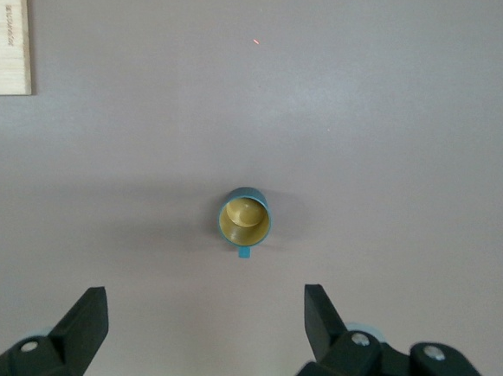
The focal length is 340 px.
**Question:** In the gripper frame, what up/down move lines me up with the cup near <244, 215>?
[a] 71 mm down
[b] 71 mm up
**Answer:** a

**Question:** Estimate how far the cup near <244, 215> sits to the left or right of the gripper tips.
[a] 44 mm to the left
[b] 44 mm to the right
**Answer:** b

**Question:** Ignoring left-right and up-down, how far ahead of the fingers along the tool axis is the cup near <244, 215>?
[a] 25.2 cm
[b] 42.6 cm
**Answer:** b

